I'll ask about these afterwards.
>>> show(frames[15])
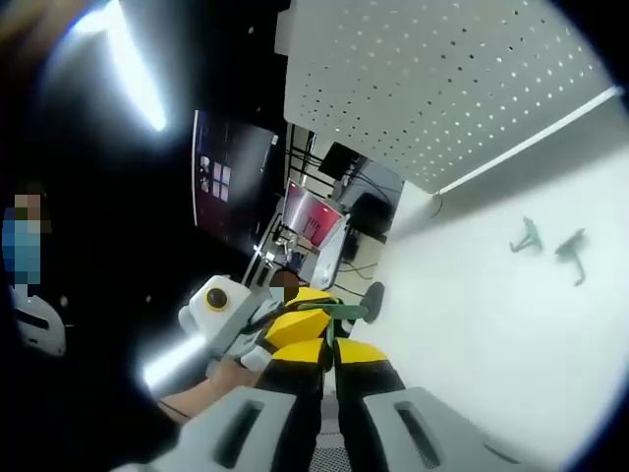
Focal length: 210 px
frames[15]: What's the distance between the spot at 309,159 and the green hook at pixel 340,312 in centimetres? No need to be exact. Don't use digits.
five hundred sixty-nine centimetres
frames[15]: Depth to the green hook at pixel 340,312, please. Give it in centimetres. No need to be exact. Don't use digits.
twelve centimetres
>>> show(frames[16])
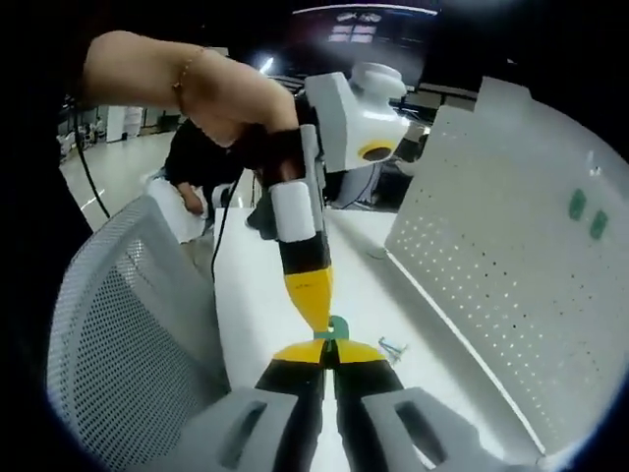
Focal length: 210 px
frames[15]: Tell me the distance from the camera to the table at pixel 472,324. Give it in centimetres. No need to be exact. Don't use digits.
nineteen centimetres
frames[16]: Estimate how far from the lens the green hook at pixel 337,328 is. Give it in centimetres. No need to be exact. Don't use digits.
thirteen centimetres
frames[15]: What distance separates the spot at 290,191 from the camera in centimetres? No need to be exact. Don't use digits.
seventy-six centimetres
